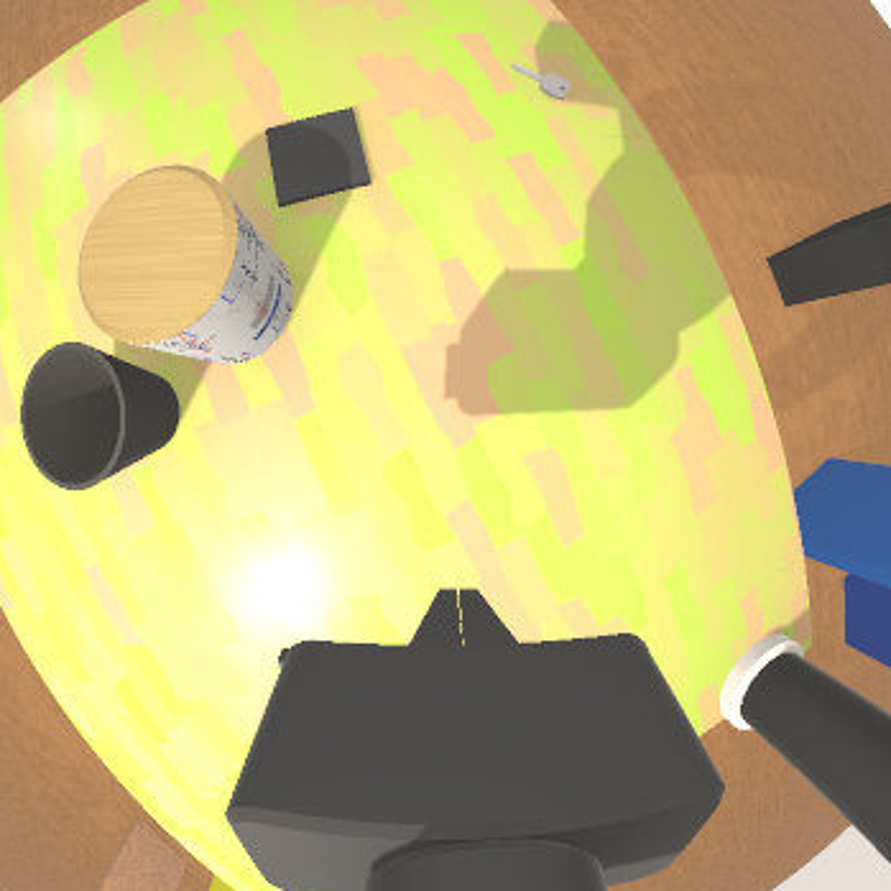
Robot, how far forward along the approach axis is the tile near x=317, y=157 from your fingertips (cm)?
The tile near x=317, y=157 is 14 cm ahead.
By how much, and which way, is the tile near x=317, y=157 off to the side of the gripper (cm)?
Roughly 8 cm left.
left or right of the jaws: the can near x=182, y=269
The answer is left.
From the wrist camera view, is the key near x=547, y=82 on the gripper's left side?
nope
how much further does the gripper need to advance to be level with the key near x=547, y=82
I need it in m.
0.17 m more.
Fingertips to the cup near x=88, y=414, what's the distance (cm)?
Close to 23 cm.
